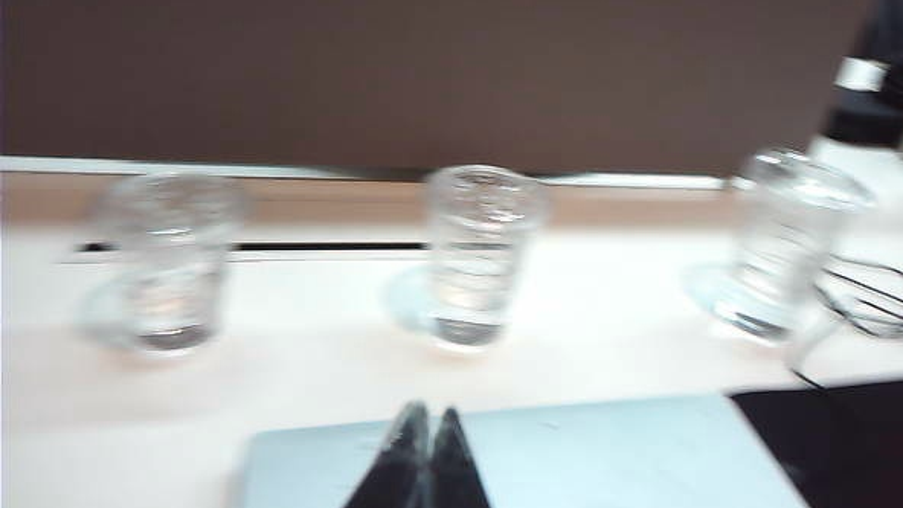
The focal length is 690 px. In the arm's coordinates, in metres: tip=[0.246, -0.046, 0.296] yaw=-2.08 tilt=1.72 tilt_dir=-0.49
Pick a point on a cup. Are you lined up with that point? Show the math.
Cup: pixel (485, 209)
Where the gripper would land, going straight down: below the picture
Error right in the picture ~ 0.011 m
Error up in the picture ~ 0.368 m
Picture right, in the arm's axes = (cos(yaw), sin(yaw)) = (cos(-2.08), sin(-2.08)) = (-0.487, -0.873)
Picture up, in the arm's axes = (-sin(yaw), cos(yaw)) = (0.873, -0.487)
Move = error right * picture right + error up * picture up = 0.011 * (-0.487, -0.873) + 0.368 * (0.873, -0.487) = (0.316, -0.189) m
Goal = tip + move = (0.246, -0.046) + (0.316, -0.189) = (0.562, -0.235) m
Distance to move = sqrt(0.316**2 + (-0.189)**2) = 0.368 m
Lined up (within 0.02 m)? 0.368 >= 0.02, so no
